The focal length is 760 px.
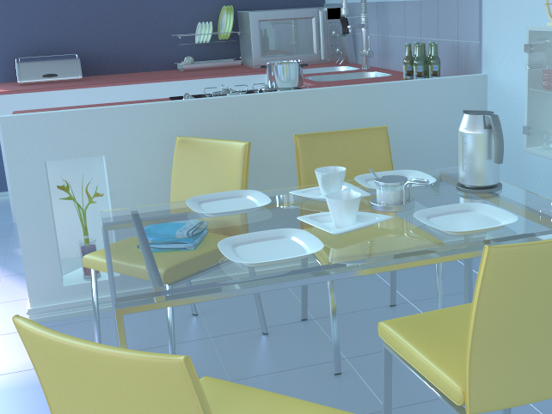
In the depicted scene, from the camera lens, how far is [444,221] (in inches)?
74.3

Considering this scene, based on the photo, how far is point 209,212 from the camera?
2.12 metres

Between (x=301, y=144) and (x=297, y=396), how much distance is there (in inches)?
33.9

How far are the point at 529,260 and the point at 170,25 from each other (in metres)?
4.01

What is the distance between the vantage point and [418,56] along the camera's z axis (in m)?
3.32

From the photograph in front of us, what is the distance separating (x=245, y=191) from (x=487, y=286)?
40.0 inches

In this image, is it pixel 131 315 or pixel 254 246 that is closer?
pixel 254 246

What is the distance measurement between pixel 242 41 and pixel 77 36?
3.40 ft

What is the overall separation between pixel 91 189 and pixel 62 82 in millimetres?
1543

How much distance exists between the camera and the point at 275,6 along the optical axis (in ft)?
16.9

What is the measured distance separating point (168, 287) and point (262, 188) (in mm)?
1548

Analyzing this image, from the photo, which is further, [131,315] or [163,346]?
[131,315]

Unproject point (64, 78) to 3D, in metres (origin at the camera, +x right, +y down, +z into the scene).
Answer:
(-1.25, -0.76, 4.62)

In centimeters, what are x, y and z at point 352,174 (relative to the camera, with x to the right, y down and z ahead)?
(27, -11, 269)

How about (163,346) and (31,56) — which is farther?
(31,56)

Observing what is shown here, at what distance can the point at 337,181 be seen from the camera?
2.16m

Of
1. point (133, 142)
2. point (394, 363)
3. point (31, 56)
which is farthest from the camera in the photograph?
point (31, 56)

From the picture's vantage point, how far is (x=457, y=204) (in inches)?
77.7

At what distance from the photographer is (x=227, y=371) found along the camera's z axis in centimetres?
249

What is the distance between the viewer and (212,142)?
2.68 metres

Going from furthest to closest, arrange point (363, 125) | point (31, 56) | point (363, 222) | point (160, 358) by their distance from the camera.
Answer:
point (31, 56) > point (363, 125) > point (363, 222) > point (160, 358)

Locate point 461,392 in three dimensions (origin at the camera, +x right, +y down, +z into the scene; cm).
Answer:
(37, 38, 152)

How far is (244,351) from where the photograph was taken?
262 cm
